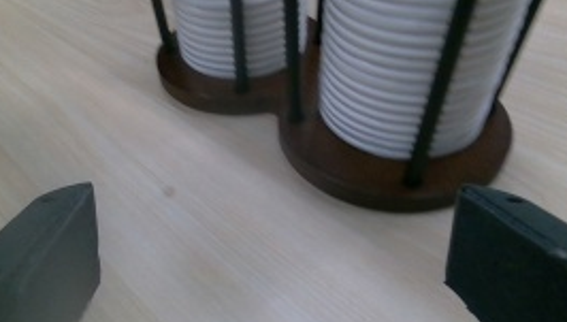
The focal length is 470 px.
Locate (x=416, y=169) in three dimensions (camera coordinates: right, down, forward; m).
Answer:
(0.052, 0.004, 0.190)

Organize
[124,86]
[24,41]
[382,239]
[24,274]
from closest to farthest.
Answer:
1. [24,274]
2. [382,239]
3. [124,86]
4. [24,41]

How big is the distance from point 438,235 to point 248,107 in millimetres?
113

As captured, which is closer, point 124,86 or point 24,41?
point 124,86

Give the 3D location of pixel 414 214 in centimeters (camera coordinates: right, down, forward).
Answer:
(5.4, 2.2, 20.0)

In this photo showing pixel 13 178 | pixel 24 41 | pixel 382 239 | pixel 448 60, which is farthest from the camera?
pixel 24 41

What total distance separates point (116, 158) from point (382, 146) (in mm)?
129

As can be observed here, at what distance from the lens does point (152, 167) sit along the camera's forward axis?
22.3 cm

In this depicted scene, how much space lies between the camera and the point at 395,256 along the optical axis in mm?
185

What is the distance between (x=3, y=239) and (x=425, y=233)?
0.160 m

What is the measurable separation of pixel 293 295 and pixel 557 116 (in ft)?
0.544

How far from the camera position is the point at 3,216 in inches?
7.93

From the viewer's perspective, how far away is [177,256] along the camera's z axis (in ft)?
0.606

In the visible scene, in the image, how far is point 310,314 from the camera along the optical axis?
0.548ft

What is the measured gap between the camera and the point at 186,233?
0.636ft

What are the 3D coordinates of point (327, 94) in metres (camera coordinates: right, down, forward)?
(0.019, -0.030, 0.214)

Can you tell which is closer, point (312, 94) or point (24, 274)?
point (24, 274)

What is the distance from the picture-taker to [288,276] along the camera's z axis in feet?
0.585

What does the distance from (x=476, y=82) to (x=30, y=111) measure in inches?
9.17

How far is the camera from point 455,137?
0.667 ft

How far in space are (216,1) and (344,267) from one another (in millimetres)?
140

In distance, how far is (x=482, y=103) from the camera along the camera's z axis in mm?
201

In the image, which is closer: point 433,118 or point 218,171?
point 433,118
